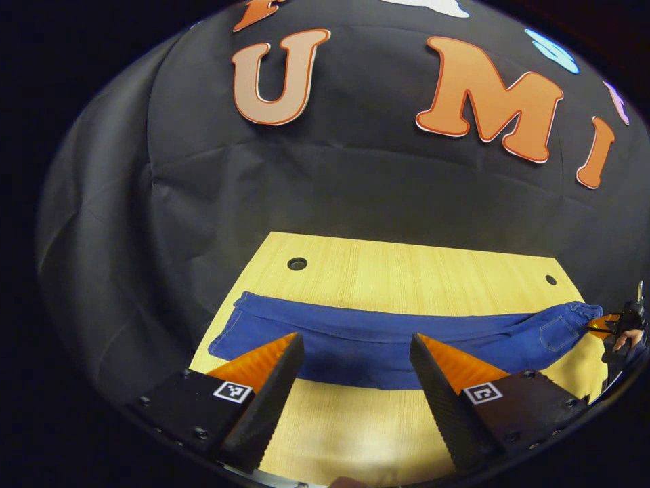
is the camera less than 0.8 meters away from the spot at pixel 411,119
True or false? -> true
Compute the depth of the spot at pixel 328,199 in camera coordinates. Tell me briefly. -> Looks like 0.576 meters.
How far away does the spot at pixel 522,318 sit from the point where this was shot? Tell me briefly. -> 0.308 meters or so.
Range to the spot at pixel 367,234? Tell me briefly. -> Depth: 0.627 meters.
Estimate the camera's range to the spot at pixel 342,367. Tell me briefly. -> Roughly 0.304 meters.
How much more depth does the spot at pixel 379,181 have than the spot at pixel 495,356? Answer in a sentence. -> The spot at pixel 379,181 is 0.237 meters farther back.
